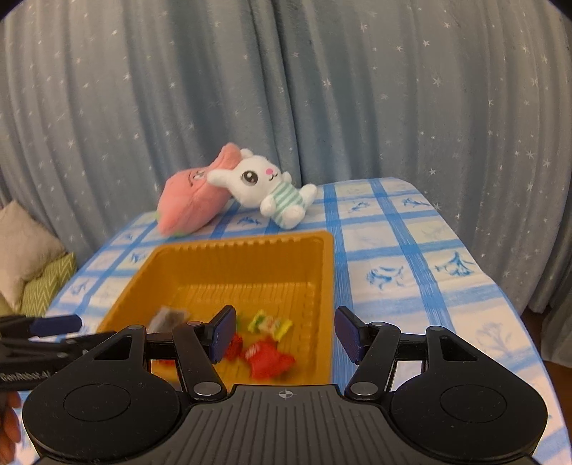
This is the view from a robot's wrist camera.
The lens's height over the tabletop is 0.236 m.
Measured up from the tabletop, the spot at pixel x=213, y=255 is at 0.050 m.
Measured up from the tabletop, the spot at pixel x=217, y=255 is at 0.050 m.
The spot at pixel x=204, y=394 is 0.182 m above the tabletop.
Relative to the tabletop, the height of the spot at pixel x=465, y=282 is 0.000 m.
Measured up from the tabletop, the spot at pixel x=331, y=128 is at 0.139 m.
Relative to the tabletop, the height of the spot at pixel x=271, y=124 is 0.170 m.
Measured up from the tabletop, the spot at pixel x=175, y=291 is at 0.000 m.
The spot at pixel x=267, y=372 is 0.021 m above the tabletop.
